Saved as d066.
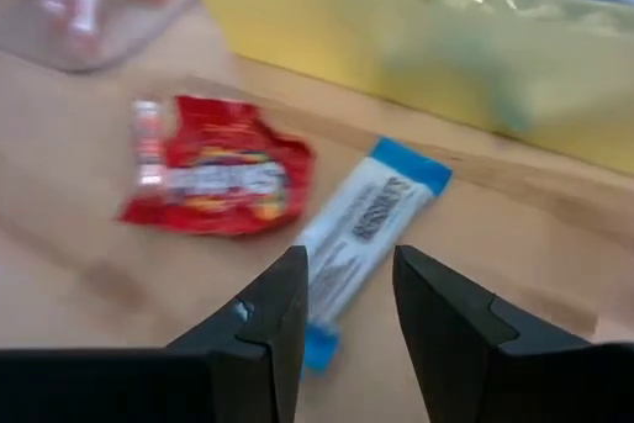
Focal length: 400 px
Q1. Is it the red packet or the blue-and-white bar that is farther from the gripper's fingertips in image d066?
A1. red packet

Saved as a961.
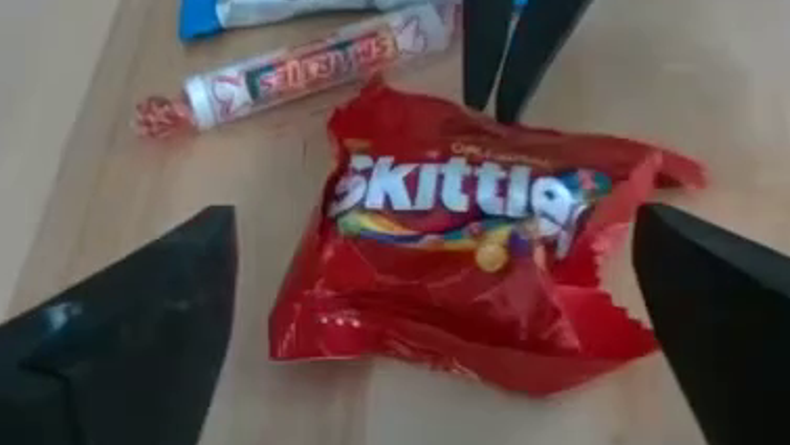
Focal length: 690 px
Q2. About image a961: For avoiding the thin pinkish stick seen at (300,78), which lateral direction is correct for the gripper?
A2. right

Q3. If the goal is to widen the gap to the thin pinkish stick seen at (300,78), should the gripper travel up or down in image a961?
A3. down

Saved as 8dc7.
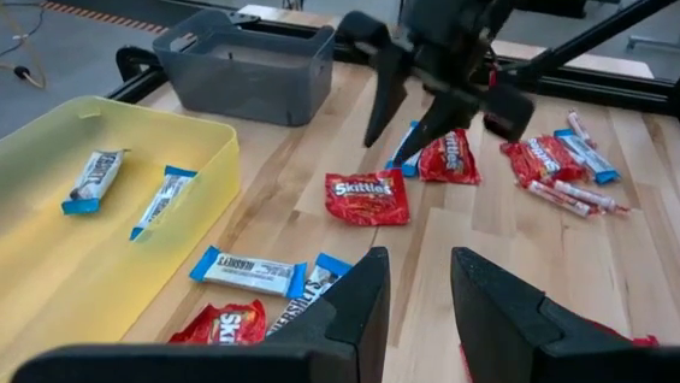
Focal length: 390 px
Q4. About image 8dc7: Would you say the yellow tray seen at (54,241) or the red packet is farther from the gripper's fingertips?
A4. yellow tray

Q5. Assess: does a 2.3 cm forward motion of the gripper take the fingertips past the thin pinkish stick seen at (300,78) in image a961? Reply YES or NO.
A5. NO

